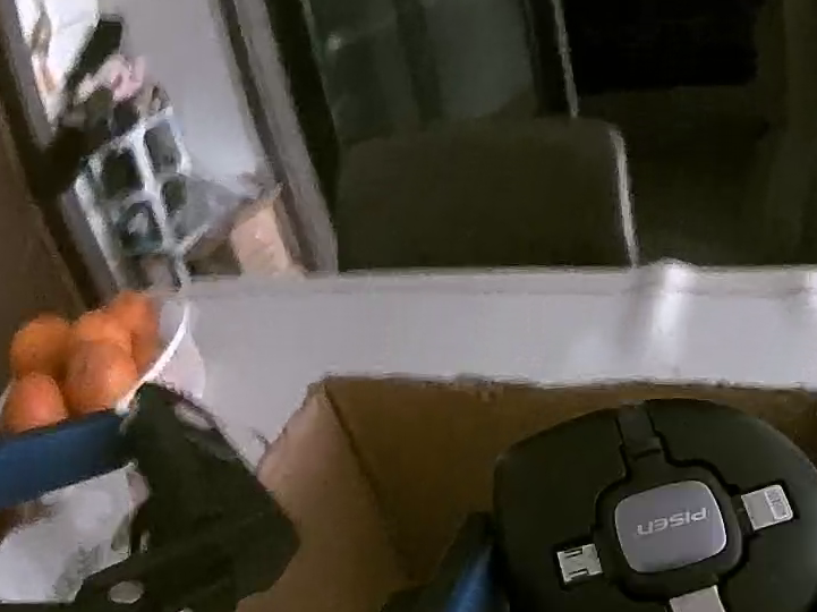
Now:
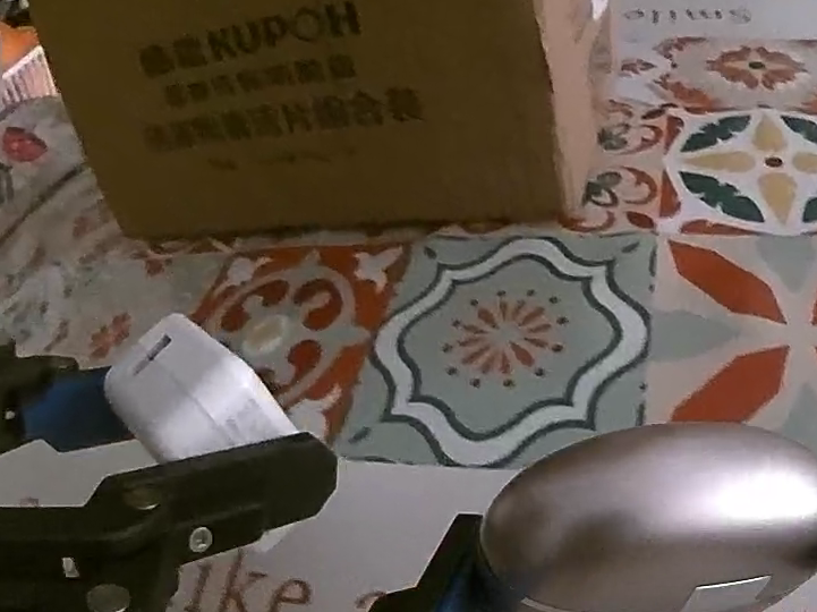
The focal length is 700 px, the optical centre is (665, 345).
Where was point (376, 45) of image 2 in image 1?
out of view
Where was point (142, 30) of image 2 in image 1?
out of view
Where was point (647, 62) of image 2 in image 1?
out of view
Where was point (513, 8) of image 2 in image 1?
out of view
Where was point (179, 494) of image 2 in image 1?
on the gripper
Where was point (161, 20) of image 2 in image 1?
out of view
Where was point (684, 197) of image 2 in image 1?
out of view
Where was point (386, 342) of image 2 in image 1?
out of view
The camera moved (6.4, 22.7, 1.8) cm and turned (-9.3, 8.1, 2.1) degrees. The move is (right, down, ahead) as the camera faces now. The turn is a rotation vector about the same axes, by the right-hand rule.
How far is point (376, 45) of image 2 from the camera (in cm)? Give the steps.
Match in image 1: out of view, so can't triangulate
Depth by eye ~ 19.9 cm
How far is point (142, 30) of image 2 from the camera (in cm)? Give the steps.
Match in image 1: out of view, so can't triangulate
Depth by eye ~ 18.4 cm
